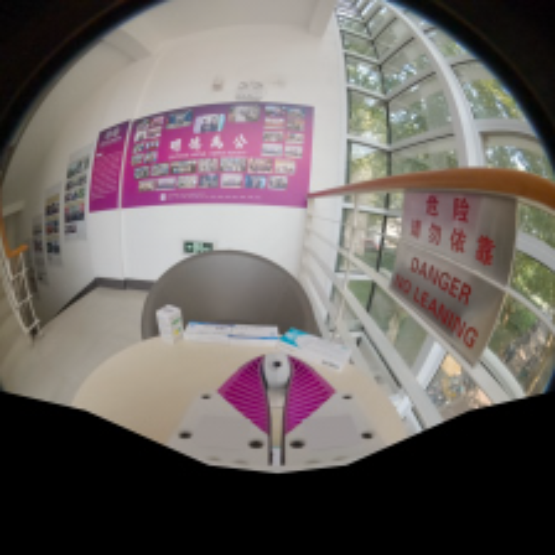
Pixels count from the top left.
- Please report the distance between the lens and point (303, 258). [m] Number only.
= 2.219
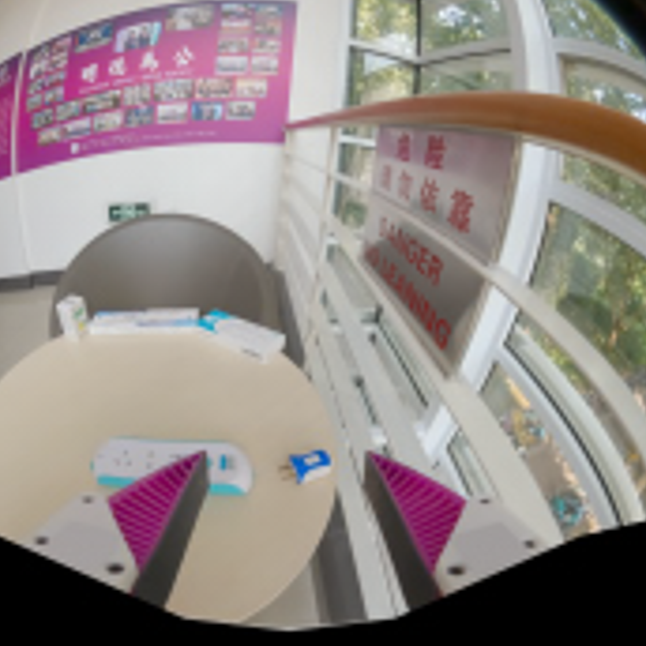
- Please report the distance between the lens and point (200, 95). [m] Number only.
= 1.677
